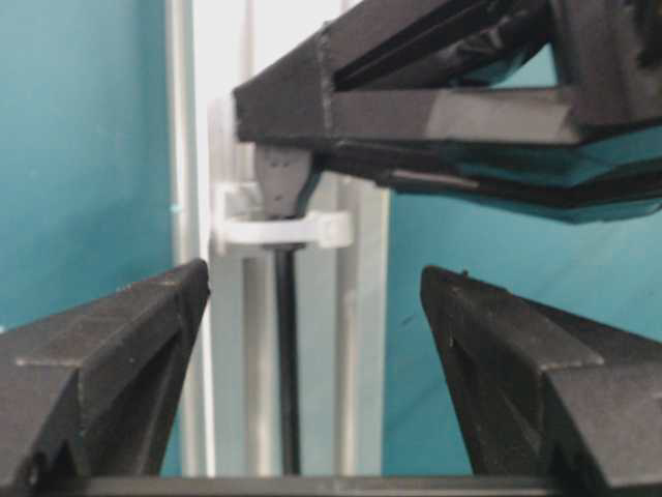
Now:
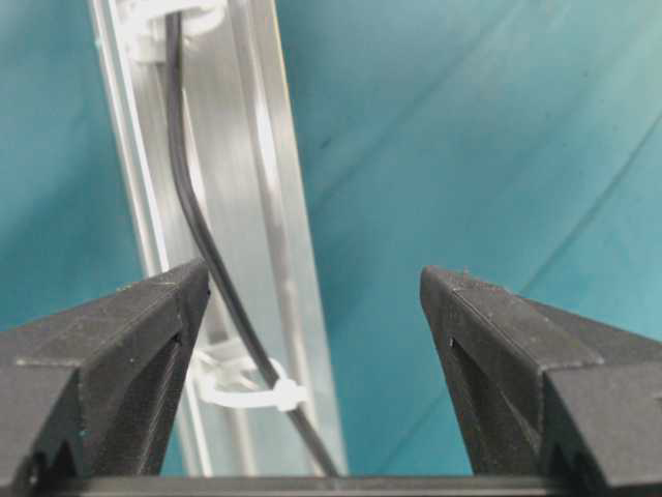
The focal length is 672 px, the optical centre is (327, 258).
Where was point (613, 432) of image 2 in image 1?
on the gripper
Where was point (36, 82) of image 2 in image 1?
[96, 242]
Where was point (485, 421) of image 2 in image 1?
on the gripper
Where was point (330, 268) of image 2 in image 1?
[388, 460]
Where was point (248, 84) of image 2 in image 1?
[345, 274]
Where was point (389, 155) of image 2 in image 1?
hidden
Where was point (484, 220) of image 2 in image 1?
hidden
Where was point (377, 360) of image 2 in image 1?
out of view
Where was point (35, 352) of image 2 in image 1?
on the gripper
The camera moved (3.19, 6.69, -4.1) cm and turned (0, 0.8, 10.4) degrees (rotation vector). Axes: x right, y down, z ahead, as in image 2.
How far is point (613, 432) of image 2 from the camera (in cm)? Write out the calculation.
Same point in image 1: it moves with the camera, so can't triangulate
Estimated depth ≈ 7.4 cm
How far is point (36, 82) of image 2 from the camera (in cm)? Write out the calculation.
Same point in image 1: (96, 242)
Lens distortion: small
Corrected for the turn = (96, 242) rotated by (0, -0.8, -10.4) degrees = (86, 285)
Disparity in y = 285 − 82 = 203 px
Pixels from centre = 285 − 258 = 27 px
Depth = (focal length × move down − pixels from centre × move ahead) ÷ disparity = (672 × 6.69 − 27 × (-4.1)) ÷ 203 = (4495.68 − (-110.7)) ÷ 203 = 4606.38 ÷ 203 = 22.7 cm
